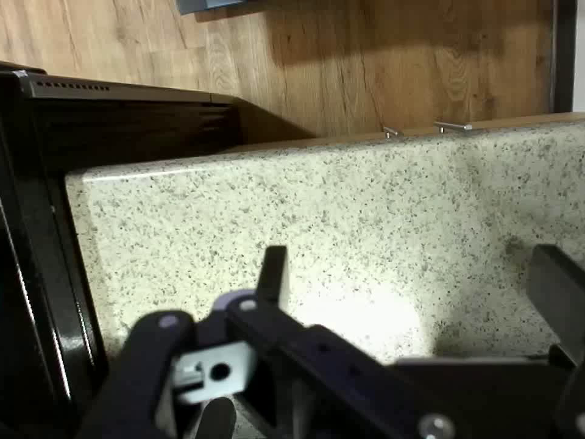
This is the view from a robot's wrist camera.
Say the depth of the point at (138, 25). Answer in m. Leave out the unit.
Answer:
1.301
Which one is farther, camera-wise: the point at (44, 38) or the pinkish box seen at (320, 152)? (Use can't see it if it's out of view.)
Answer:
can't see it
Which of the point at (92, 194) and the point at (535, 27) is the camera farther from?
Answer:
point at (535, 27)
